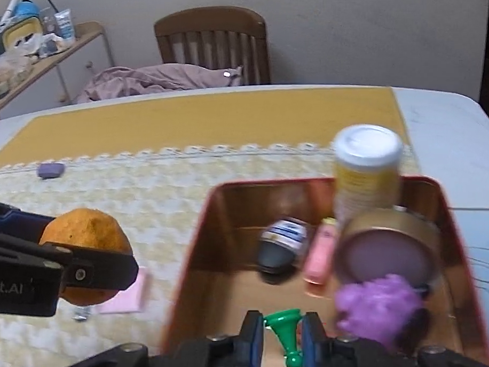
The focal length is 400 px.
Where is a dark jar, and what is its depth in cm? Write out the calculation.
Location: (284, 246)
Edge pixels: (268, 283), (293, 218)
Apparent size = sqrt((293 - 268)^2 + (283 - 218)^2) = 70 px
True size: about 5.7 cm
Distance from the camera = focal length * true size / apparent size = 400 * 5.7 / 70 = 32.6 cm
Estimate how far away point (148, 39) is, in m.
1.21
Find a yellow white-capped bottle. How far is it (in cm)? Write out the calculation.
Location: (367, 173)
Edge pixels: (334, 178), (400, 177)
Apparent size = sqrt((400 - 334)^2 + (178 - 177)^2) = 66 px
True size: about 4.3 cm
Distance from the camera = focal length * true size / apparent size = 400 * 4.3 / 66 = 26.1 cm
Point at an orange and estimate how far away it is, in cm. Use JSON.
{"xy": [87, 237], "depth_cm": 17.6}
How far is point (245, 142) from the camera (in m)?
0.48
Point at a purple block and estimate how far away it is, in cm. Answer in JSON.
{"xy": [52, 171], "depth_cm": 48.2}
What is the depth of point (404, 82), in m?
1.24
